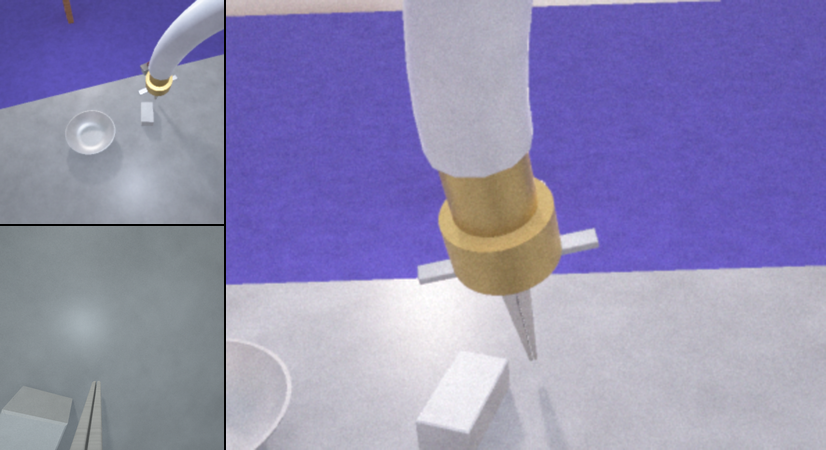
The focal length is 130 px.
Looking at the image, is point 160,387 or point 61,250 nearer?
point 61,250

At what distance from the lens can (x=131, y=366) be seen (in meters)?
0.113

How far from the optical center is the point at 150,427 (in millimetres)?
130

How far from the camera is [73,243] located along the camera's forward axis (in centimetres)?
8.8

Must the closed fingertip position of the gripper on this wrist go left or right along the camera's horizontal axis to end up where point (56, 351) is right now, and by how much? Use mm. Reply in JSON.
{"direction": "left", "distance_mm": 31}

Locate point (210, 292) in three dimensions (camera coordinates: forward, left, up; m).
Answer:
(0.113, -0.086, 0.040)

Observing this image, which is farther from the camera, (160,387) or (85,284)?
(160,387)

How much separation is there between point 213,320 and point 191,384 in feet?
0.211

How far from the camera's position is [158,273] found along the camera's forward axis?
10.2 cm

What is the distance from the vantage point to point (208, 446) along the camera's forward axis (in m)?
0.150

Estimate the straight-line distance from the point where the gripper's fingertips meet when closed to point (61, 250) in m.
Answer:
0.097

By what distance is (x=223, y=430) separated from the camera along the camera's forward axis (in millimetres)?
149

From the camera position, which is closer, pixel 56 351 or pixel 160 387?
pixel 56 351

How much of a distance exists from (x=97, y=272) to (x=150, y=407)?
12.8 cm

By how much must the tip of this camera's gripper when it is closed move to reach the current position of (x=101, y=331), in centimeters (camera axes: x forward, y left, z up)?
(0.5, -0.3, 4.0)

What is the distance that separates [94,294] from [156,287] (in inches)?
1.97

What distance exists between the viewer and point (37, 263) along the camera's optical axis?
87 mm

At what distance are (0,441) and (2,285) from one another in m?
0.097

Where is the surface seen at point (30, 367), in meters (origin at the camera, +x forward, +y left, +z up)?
(0.099, 0.062, -0.023)

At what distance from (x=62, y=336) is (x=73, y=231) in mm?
73

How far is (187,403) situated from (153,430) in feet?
0.144

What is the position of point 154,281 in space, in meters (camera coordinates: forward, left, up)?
(0.103, -0.033, 0.044)

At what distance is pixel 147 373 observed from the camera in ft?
0.385

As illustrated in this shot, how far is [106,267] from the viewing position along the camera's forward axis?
95mm
